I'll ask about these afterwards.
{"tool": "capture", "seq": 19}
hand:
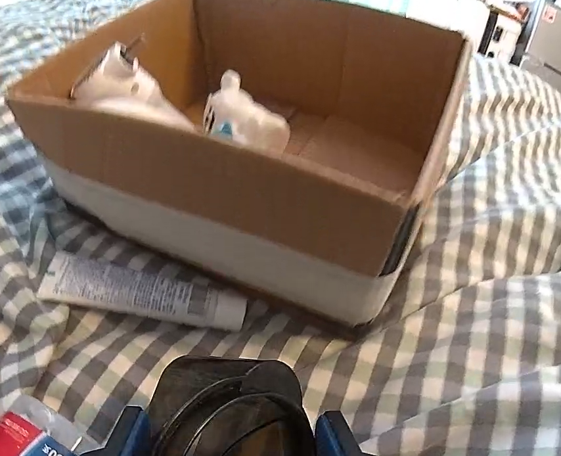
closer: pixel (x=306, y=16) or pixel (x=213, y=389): pixel (x=213, y=389)
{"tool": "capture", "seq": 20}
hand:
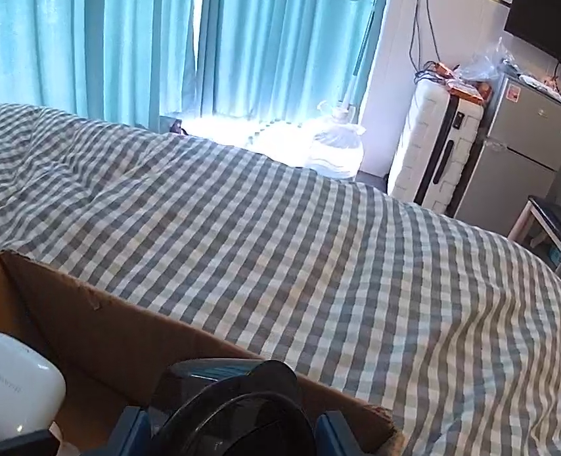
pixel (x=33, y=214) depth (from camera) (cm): 36.7
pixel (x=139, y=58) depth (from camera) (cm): 154.3
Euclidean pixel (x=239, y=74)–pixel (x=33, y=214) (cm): 200.9
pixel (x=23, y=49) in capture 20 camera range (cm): 93.8
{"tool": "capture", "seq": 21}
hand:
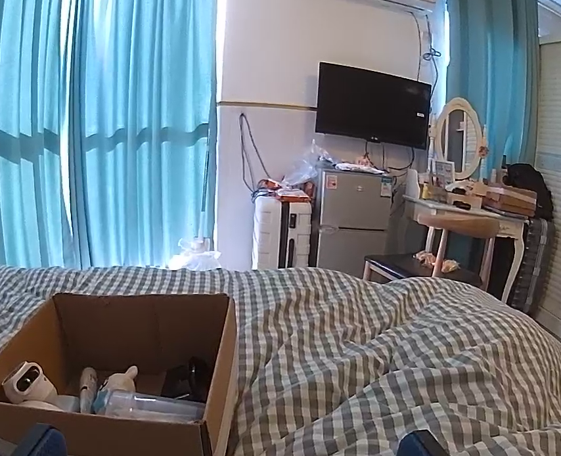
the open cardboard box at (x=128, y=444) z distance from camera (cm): 25.1
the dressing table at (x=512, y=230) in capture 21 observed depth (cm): 223.8
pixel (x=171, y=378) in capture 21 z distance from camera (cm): 39.9
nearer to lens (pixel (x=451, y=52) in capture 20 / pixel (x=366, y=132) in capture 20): pixel (x=451, y=52) in capture 20
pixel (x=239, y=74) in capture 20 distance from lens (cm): 218.4
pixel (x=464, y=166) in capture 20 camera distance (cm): 167.1
